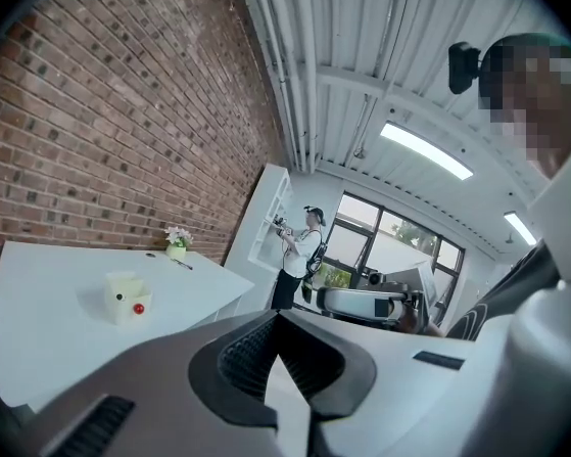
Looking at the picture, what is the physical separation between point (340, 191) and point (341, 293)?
3.040m

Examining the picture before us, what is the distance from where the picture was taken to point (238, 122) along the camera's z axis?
1110 millimetres

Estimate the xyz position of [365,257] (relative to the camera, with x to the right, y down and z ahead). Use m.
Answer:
(1.592, 0.562, 2.864)

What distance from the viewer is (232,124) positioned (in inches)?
41.68

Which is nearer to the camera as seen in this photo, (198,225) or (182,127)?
(182,127)

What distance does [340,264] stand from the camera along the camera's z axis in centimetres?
296.4

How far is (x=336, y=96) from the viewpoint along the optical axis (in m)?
1.480

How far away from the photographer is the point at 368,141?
1.957 m

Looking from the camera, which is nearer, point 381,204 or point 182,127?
point 182,127

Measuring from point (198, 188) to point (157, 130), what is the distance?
19.54 inches

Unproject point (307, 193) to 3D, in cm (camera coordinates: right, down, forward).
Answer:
(43.7, -67.6, 294.8)

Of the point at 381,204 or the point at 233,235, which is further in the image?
the point at 381,204

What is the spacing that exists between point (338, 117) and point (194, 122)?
1.836 m

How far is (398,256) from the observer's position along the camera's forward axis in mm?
2813

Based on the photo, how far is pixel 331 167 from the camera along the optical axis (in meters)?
2.873

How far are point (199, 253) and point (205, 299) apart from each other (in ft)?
2.644

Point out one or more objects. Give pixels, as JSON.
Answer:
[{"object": "pen holder", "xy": [128, 295]}]

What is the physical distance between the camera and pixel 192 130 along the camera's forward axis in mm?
766
